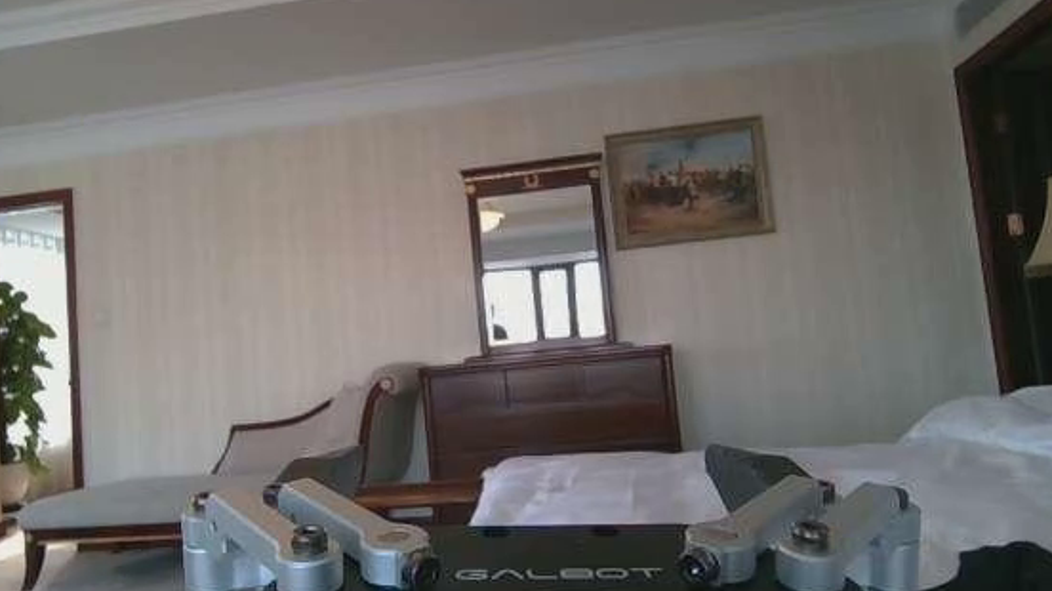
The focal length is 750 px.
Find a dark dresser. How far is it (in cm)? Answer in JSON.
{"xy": [578, 401], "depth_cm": 333.3}
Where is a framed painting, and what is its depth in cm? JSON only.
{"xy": [685, 182], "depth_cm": 378.3}
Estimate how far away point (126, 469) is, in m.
4.083
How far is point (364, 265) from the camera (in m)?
3.993
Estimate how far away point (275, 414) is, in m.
3.999
